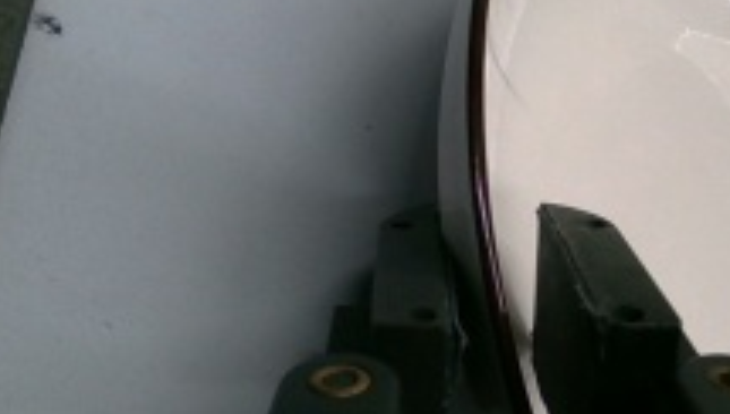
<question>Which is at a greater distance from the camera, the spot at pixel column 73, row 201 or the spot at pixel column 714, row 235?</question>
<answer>spot at pixel column 714, row 235</answer>
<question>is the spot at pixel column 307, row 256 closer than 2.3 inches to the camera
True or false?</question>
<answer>False</answer>
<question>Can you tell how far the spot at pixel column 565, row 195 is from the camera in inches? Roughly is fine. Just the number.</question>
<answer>5</answer>
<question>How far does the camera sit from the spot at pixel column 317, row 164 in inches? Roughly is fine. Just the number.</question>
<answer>4</answer>
